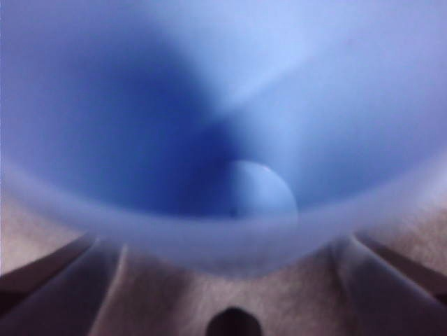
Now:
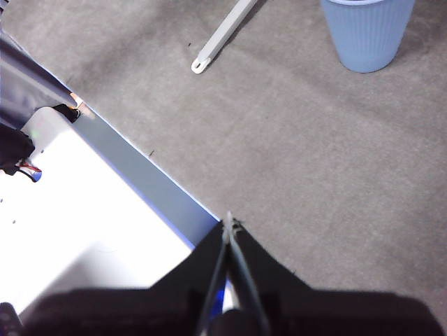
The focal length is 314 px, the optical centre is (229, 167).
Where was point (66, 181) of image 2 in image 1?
out of view
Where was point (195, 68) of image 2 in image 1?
out of view
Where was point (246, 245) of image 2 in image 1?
on the gripper
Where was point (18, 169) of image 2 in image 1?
out of view
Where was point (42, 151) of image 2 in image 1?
out of view
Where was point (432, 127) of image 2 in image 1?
out of view
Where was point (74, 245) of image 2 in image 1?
out of view
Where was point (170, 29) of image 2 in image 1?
out of view
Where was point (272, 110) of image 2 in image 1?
out of view
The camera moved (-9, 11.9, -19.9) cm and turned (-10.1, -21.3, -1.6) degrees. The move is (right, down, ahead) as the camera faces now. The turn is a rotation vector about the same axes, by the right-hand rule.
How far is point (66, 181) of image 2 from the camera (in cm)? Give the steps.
Match in image 1: out of view, so can't triangulate
Estimated depth ~ 42.2 cm
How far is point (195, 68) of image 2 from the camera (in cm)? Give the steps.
Match in image 1: out of view, so can't triangulate
Estimated depth ~ 40.8 cm
